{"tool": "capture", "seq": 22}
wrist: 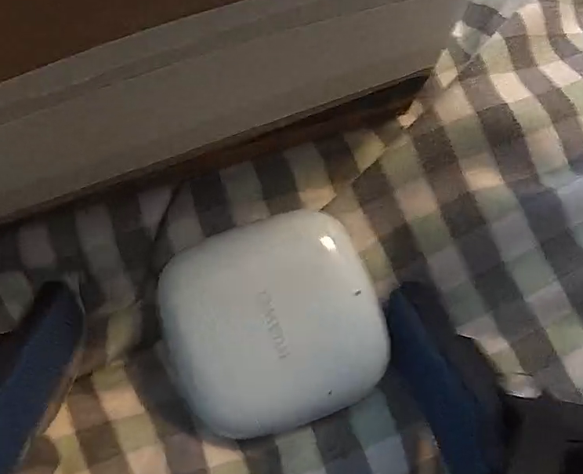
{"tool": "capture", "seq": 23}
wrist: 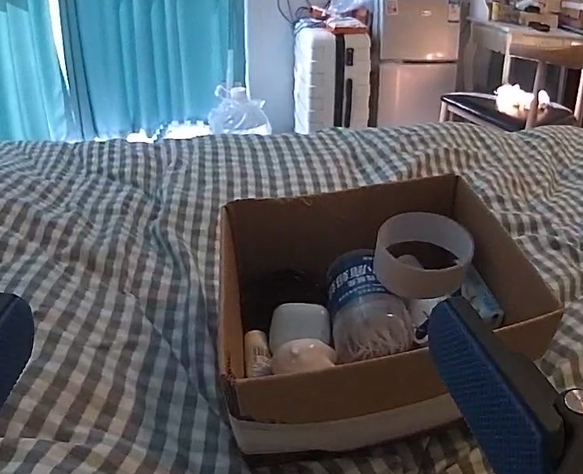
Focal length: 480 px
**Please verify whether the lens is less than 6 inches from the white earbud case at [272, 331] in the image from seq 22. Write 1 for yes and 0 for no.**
1

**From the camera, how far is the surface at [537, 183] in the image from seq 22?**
approximately 4.3 inches

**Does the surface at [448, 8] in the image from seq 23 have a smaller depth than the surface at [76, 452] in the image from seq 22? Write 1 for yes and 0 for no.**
0

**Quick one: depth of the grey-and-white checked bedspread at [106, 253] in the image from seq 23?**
approximately 17.9 inches

